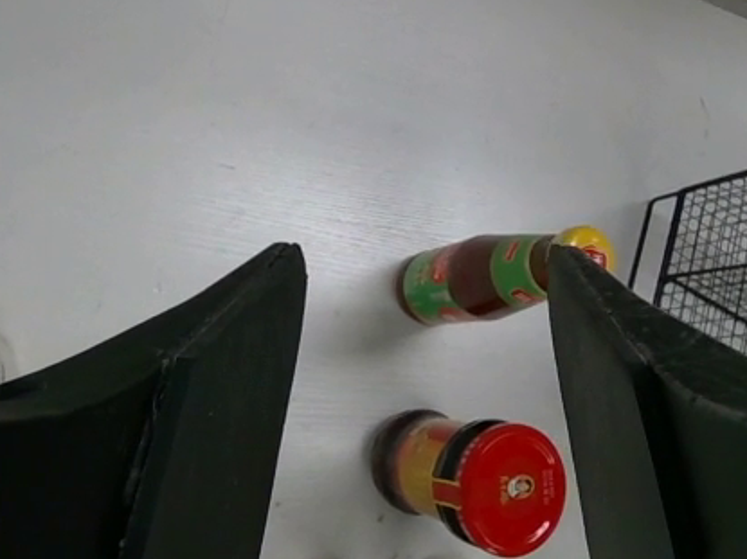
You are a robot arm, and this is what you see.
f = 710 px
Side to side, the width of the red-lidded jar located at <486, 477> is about 6 cm.
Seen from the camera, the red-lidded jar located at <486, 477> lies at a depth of 36 cm.
